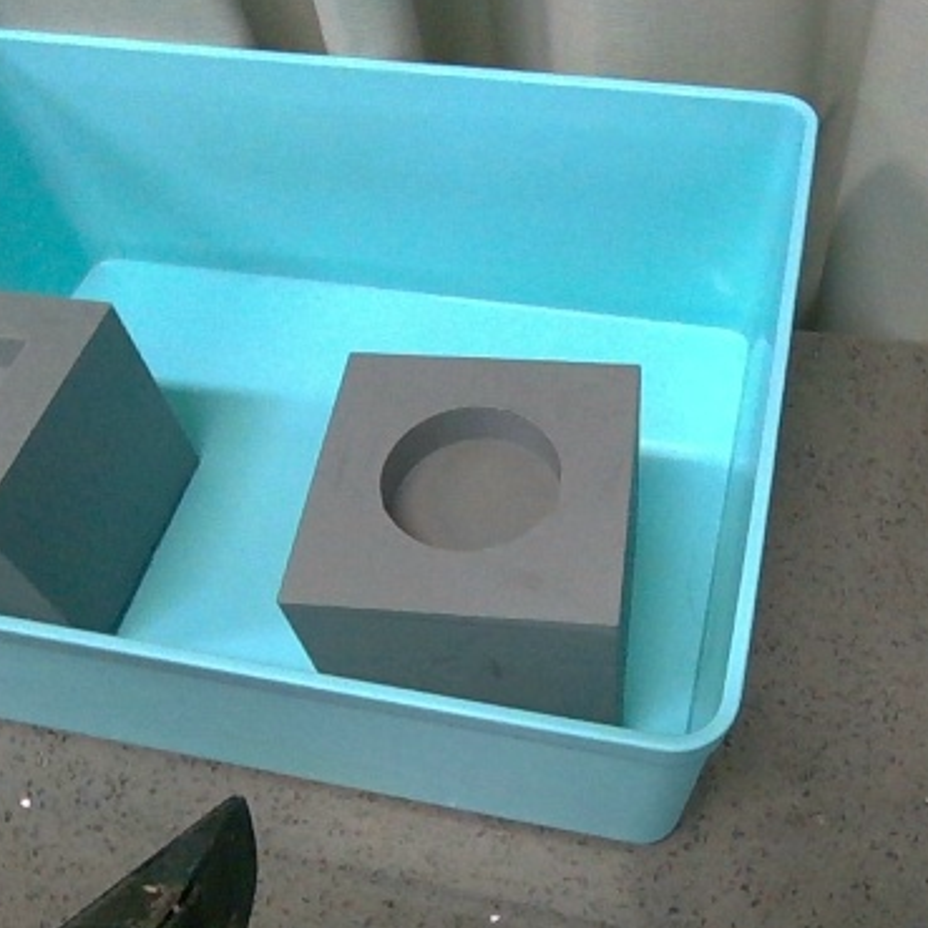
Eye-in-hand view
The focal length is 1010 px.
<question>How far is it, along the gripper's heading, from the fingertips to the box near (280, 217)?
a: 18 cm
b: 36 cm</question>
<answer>b</answer>
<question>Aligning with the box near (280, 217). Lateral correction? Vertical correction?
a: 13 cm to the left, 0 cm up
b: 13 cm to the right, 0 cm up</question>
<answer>a</answer>
